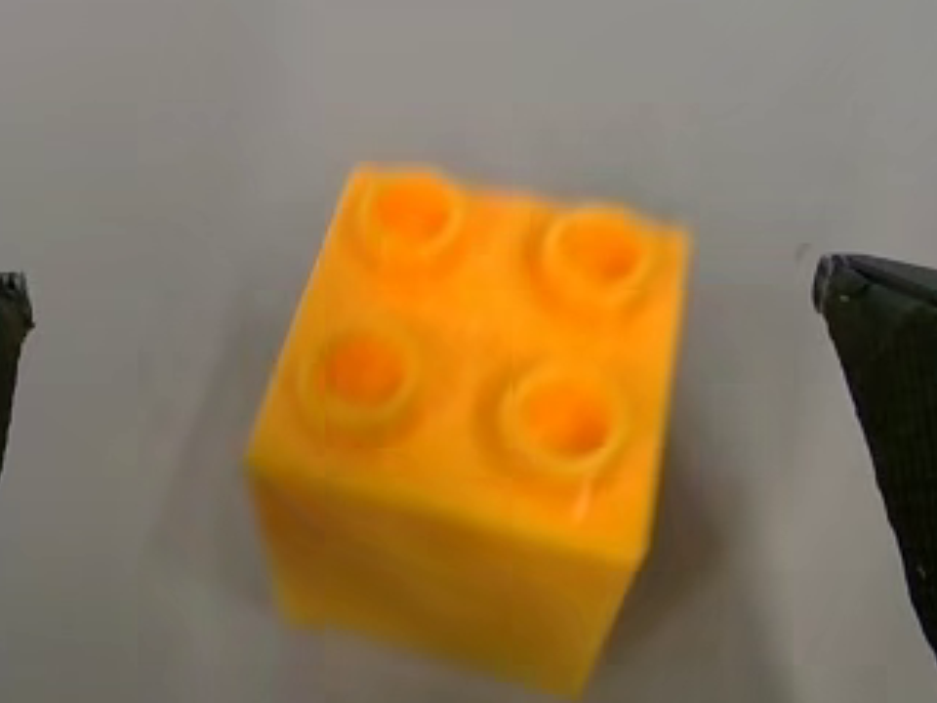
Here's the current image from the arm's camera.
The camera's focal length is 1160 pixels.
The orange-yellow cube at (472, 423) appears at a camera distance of 10 centimetres.
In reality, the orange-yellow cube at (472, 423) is 4 centimetres wide.
